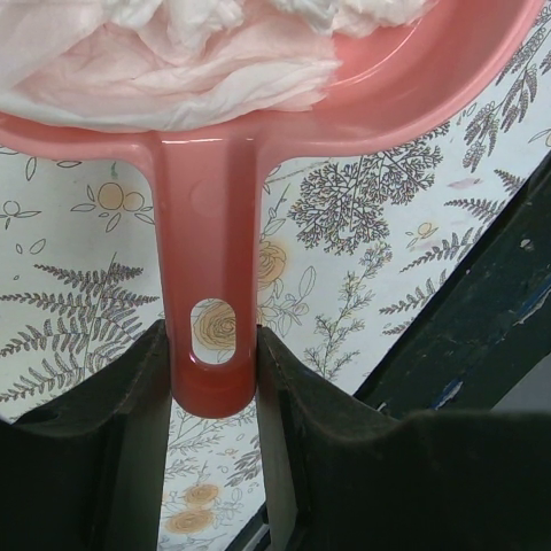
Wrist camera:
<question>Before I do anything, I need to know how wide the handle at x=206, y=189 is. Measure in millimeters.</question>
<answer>About 25 mm</answer>
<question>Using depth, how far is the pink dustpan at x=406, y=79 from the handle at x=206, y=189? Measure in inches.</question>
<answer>About 2 in</answer>
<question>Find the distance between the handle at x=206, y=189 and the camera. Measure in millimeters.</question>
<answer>About 109 mm</answer>
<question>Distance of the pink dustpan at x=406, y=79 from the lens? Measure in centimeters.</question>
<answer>About 11 cm</answer>
